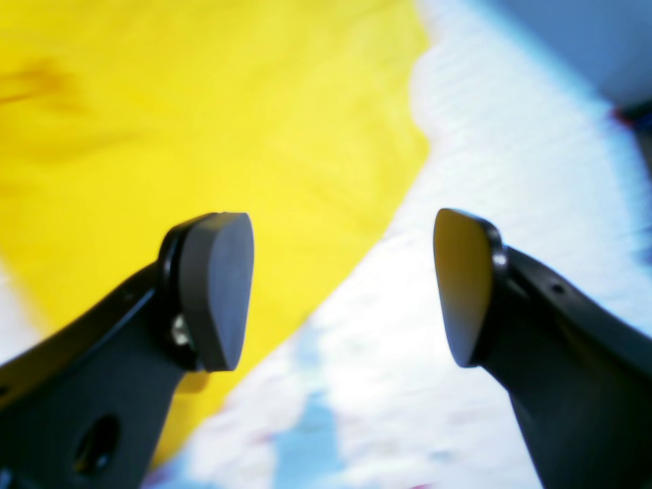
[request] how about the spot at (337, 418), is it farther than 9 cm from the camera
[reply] yes
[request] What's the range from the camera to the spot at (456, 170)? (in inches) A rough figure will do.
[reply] About 15 in.
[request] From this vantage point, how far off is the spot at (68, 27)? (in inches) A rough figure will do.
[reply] I'd estimate 9 in.
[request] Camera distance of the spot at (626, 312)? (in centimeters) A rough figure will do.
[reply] The camera is 44 cm from the spot at (626, 312).
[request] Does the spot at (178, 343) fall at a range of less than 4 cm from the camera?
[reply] no
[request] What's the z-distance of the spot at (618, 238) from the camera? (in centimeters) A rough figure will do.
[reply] 50 cm or so.
